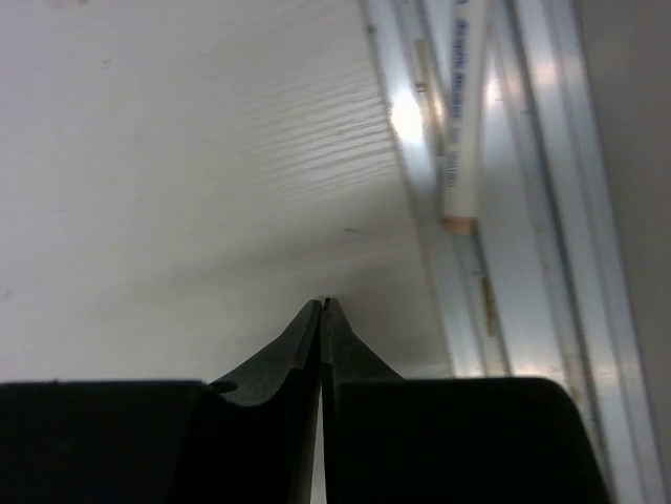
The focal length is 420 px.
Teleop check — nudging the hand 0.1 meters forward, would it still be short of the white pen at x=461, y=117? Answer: No.
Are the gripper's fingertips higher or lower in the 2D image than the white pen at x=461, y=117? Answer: The gripper's fingertips are lower in the 2D image.
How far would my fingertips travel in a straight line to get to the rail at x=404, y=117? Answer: 7.6 centimeters away.
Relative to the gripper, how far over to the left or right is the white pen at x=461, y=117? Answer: About 5.1 centimeters right.
